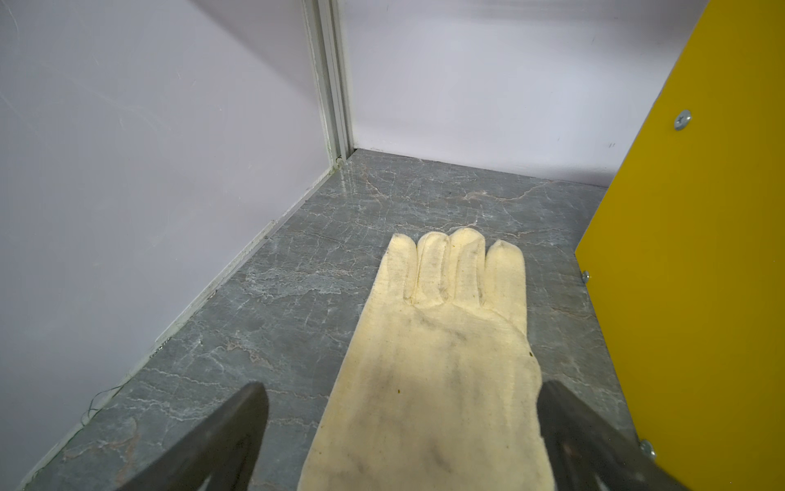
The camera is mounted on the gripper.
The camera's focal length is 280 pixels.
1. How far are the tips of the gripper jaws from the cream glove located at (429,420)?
Roughly 9.9 centimetres
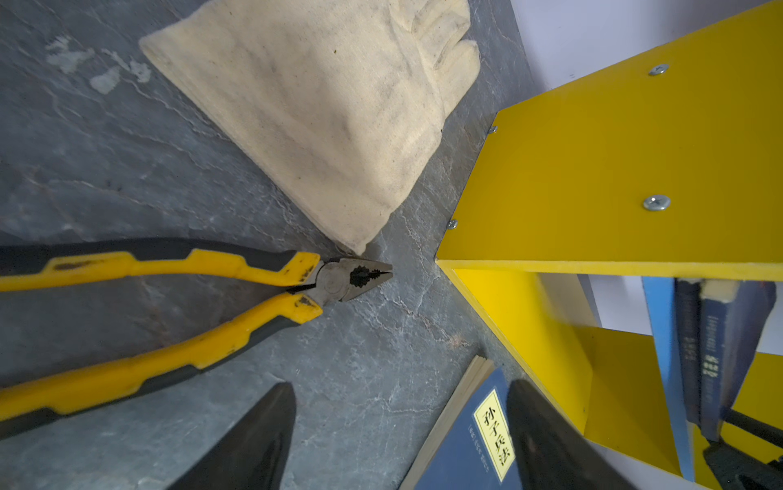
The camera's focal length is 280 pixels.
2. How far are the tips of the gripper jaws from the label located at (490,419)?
Roughly 20.9 centimetres
